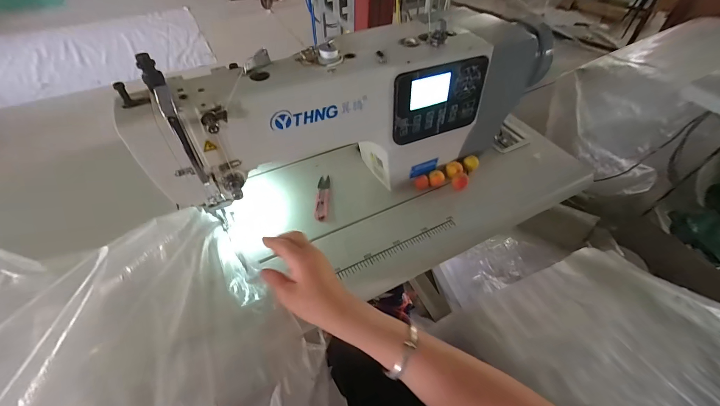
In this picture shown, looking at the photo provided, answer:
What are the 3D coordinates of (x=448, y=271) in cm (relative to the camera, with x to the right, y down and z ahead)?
(31.5, 24.2, 110.3)

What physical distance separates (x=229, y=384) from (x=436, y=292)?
2.746 ft

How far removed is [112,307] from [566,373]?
30.29 inches

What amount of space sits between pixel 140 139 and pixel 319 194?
268 mm

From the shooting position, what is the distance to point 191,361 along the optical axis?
339 millimetres

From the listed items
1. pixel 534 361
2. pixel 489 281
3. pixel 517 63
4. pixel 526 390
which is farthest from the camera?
pixel 489 281

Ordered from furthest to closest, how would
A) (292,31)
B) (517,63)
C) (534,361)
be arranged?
(292,31) > (534,361) > (517,63)

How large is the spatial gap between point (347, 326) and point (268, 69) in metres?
0.31

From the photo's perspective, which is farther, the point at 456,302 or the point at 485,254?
the point at 456,302

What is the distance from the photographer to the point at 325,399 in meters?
0.40

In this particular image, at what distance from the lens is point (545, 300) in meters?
0.75

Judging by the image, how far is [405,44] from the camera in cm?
41.3

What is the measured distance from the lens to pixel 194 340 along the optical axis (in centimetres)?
35.8

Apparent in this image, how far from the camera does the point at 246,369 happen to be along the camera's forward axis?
352 millimetres

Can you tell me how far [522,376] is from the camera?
62.5cm

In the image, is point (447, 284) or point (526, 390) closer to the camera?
point (526, 390)

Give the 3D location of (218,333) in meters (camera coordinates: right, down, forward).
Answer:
(-0.168, 0.155, 0.369)

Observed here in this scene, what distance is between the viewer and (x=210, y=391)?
33.3cm

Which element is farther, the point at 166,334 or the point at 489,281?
the point at 489,281

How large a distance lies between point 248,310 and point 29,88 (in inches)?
100.57

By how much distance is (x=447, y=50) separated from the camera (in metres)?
0.41

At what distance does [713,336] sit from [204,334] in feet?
3.17

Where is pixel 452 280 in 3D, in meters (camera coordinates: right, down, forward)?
(0.323, 0.270, 1.084)
